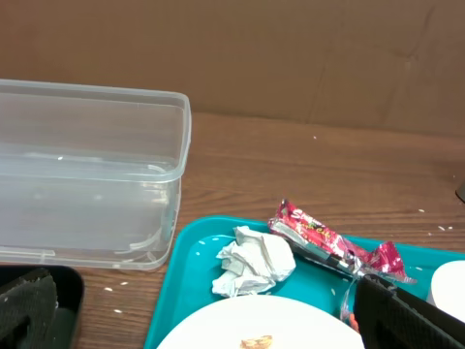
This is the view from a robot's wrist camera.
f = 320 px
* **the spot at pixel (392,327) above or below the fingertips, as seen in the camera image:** Below.
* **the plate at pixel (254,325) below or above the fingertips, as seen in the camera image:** Below.
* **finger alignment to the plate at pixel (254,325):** Right 0.04 metres, down 0.14 metres.
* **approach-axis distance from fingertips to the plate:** 0.10 metres.
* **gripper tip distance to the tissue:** 0.19 metres.
